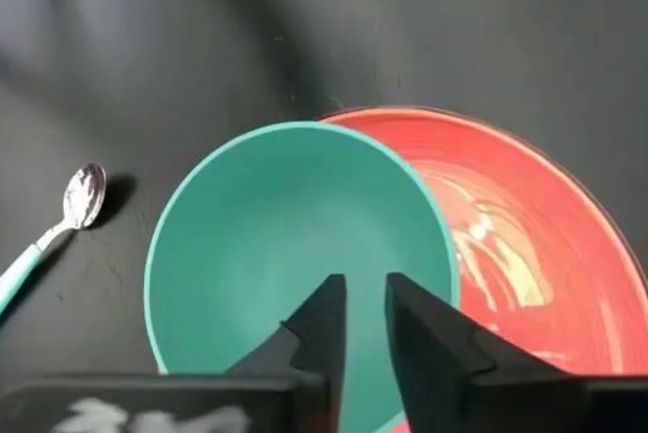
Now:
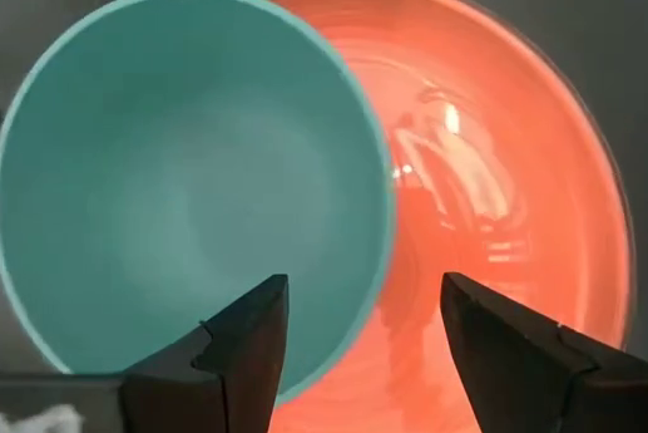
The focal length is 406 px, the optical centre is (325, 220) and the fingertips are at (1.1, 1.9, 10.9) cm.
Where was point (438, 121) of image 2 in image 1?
[489, 227]
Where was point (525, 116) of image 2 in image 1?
[565, 230]
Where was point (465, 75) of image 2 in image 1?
[514, 193]
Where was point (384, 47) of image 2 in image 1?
[446, 164]
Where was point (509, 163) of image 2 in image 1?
[548, 265]
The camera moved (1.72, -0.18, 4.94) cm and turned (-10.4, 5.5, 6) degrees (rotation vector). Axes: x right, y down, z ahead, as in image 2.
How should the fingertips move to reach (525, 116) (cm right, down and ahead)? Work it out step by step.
In image 1: (565, 230)
Lens distortion: small, but there's too little parallax to triangulate reliably
Estimated depth ≈ 18.0 cm
Right of the camera ≈ 9.0 cm
Down from the camera ≈ -4.7 cm
Offset = (right, down, depth) − fingertips = (9.0, -4.7, 18.0) − (1.1, 1.9, 10.9) = (7.9, -6.6, 7.1) cm
Would closing now pinch that exact spot? no
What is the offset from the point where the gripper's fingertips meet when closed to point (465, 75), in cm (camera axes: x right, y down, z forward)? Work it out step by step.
In image 1: (514, 193)
Lens distortion: small
With the camera's turn undone = (514, 193) rotated by (10.4, -5.5, -6) degrees = (466, 102)
Parallax in y = 102 − 75 = 27 px
Pixels from centre = 102 − 220 = -118 px
Depth = (focal length × move down − pixels from centre × move ahead) / parallax = (406 × (-0.18) − (-118) × 4.94) / 27 = (-73.08 − (-582.92)) / 27 = 509.84 / 27 = 18.9 cm
Right of the camera = (x − centre x) × depth / focal length = (465 − 325) × 18.9 / 406 = 6.5 cm
Down from the camera = (y − centre y) × depth / focal length = (75 − 220) × 18.9 / 406 = -6.8 cm
Offset = (right, down, depth) − fingertips = (6.5, -6.8, 18.9) − (1.1, 1.9, 10.9) = (5.4, -8.7, 8.0) cm
Would closing now pinch that exact spot? no
